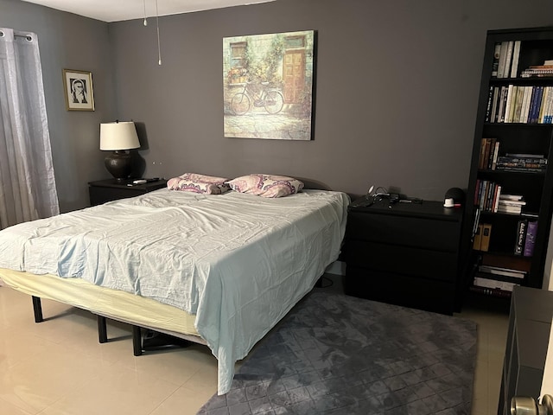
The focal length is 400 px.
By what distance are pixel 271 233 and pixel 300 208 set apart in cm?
61

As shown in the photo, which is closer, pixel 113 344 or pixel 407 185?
pixel 113 344

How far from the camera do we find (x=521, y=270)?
286cm

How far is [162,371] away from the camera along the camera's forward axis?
218cm

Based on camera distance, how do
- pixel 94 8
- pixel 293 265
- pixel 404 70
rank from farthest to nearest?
pixel 94 8, pixel 404 70, pixel 293 265

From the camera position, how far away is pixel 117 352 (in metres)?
2.36

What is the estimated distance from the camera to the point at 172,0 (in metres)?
3.44

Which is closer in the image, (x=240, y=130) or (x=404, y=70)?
(x=404, y=70)

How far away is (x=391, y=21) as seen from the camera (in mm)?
3100

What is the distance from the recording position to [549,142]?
273 cm

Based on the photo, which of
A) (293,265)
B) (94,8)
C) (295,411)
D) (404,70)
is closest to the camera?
(295,411)

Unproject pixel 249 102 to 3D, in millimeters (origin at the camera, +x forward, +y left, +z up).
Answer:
(3727, 255, 982)

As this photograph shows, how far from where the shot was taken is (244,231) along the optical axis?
2357 mm

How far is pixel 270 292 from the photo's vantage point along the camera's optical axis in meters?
2.17

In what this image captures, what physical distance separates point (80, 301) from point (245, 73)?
241 centimetres

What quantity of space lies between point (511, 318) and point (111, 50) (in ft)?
14.7

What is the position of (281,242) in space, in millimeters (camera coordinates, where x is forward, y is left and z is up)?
(2355, -28, -207)

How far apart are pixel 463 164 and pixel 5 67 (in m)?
3.80

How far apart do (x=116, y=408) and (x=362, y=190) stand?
95.5 inches

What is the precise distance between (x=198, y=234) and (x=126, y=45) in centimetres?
293

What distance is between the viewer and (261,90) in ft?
12.0

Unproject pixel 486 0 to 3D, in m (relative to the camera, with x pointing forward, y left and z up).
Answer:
(2.80, -1.48, 1.46)

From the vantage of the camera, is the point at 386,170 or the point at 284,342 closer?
the point at 284,342
